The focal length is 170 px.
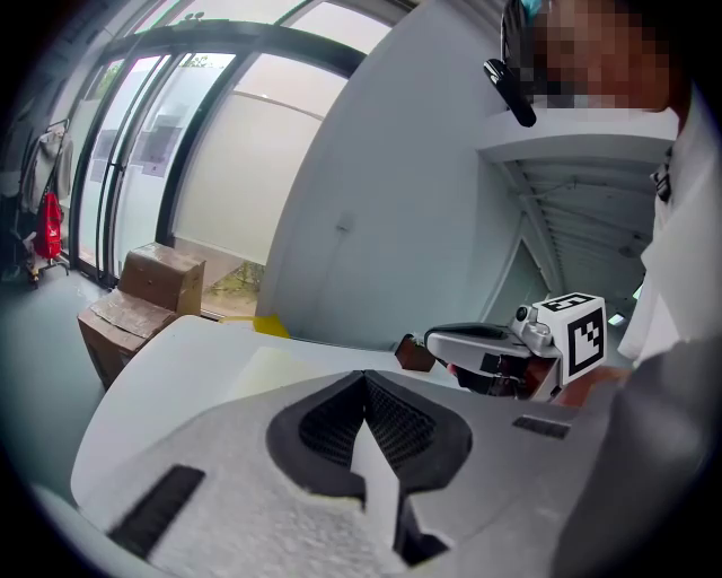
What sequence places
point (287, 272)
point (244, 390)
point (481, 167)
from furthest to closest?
point (481, 167) → point (287, 272) → point (244, 390)

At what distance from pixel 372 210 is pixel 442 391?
1106 mm

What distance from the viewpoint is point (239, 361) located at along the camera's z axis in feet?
1.270

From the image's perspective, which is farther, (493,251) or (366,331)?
(493,251)

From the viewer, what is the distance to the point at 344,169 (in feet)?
2.919

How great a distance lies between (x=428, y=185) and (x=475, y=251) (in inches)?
32.34

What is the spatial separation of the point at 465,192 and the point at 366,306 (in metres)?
1.269

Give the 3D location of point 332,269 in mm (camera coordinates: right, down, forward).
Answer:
(-186, -124, 1075)

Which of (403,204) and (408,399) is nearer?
(408,399)

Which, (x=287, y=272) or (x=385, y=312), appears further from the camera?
(x=385, y=312)

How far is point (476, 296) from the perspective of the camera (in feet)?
5.578

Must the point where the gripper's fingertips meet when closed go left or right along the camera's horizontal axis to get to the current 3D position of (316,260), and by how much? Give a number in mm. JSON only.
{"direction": "left", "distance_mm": 284}

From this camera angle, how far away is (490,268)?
1630mm

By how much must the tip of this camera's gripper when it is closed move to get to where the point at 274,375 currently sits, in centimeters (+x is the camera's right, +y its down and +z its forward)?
(-23.4, 17.4, 27.9)

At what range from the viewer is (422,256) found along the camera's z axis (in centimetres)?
126.9

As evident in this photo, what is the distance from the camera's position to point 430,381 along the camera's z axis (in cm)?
65.3

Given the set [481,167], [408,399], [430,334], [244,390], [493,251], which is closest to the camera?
[408,399]

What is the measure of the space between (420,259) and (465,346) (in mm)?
1212

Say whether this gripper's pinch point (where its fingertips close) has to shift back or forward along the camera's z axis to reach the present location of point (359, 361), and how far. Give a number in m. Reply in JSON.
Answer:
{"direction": "forward", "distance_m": 0.514}

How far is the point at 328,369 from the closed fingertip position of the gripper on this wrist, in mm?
479

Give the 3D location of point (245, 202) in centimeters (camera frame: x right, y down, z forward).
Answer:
(-83.9, -62.4, 101.9)

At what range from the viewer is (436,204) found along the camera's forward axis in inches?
45.50

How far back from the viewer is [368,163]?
91.5 centimetres

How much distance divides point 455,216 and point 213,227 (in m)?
1.900

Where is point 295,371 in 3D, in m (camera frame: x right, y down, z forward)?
(-0.177, 0.223, 0.412)

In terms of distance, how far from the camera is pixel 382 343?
1.439 metres

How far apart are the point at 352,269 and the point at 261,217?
2.566 feet
